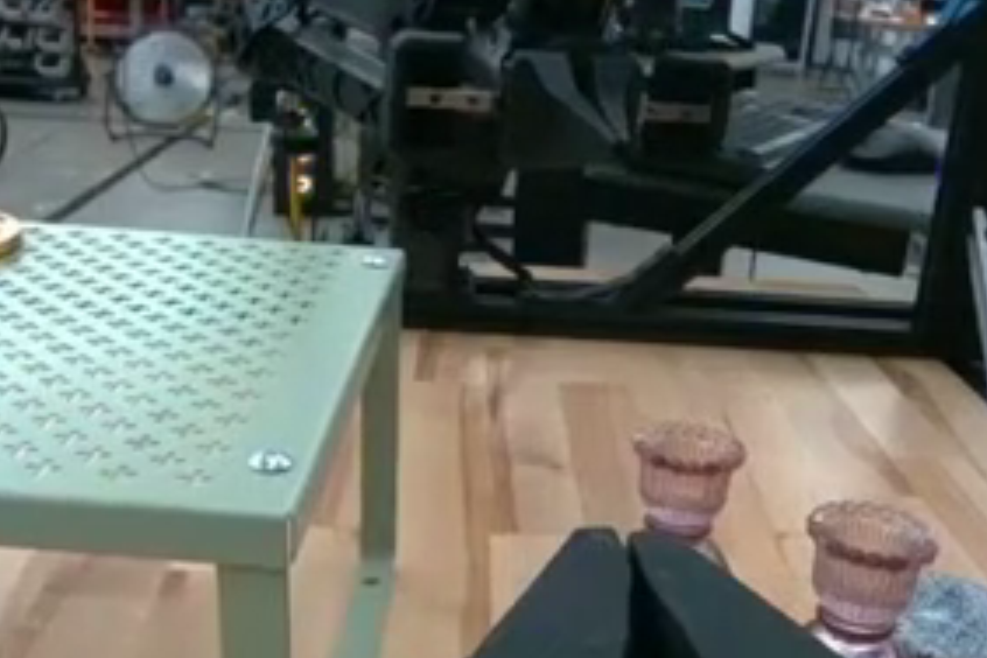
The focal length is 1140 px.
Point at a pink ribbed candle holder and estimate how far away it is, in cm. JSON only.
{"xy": [691, 453], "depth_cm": 37.6}
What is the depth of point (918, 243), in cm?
81.5
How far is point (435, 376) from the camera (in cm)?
64.3
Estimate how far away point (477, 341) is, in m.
0.693
